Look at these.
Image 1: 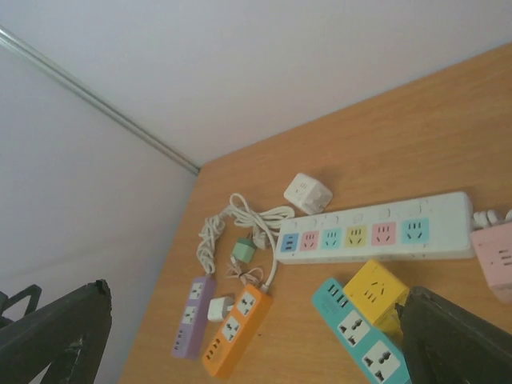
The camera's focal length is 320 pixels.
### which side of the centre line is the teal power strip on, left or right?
right

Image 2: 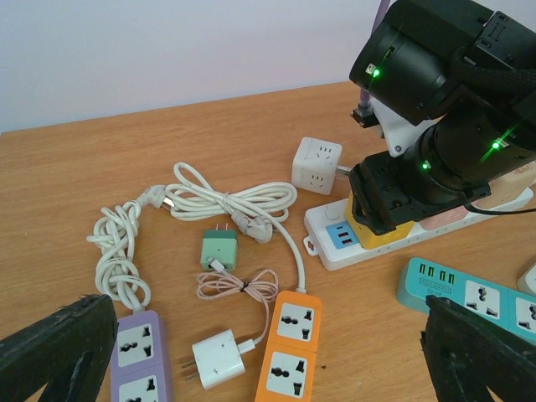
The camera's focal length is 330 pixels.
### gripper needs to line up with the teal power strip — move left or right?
right

